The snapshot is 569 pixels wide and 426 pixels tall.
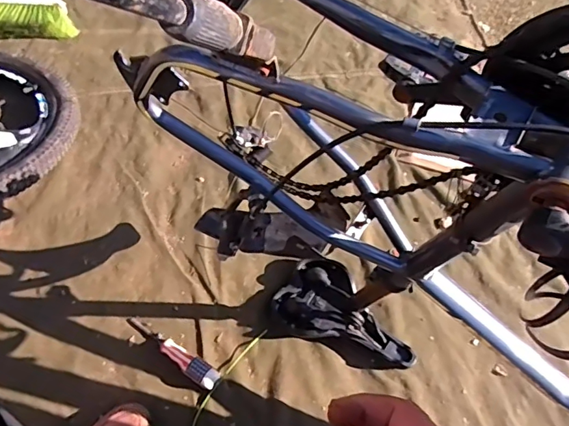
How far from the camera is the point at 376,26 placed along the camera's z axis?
419mm

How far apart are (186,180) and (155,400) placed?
0.416 metres

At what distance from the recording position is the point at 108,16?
1160 millimetres

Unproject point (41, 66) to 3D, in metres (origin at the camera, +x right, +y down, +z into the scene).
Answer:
(-0.520, -0.313, 1.019)

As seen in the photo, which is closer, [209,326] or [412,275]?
[412,275]

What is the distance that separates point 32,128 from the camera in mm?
926

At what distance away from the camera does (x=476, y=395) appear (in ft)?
2.568

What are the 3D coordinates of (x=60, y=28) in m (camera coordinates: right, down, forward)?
(-0.523, -0.431, 1.112)

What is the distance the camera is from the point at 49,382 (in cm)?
78.3

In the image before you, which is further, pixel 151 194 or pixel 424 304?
pixel 151 194

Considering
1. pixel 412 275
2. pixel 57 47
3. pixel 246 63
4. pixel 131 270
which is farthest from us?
pixel 57 47

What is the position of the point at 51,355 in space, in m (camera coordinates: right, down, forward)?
(-0.393, 0.240, 0.802)

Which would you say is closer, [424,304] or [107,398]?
[107,398]

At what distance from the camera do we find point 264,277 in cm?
87.7

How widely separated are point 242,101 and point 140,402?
0.634 m

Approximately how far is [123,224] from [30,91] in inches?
14.38

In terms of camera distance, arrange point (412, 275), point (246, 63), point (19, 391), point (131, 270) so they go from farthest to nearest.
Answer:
1. point (131, 270)
2. point (19, 391)
3. point (412, 275)
4. point (246, 63)

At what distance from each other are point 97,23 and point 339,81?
1.962 ft

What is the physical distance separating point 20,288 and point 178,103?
49.9cm

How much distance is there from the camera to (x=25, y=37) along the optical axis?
1.103m

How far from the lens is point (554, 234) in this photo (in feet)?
1.024

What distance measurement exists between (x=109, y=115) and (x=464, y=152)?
2.854ft

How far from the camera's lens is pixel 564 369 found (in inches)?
31.67
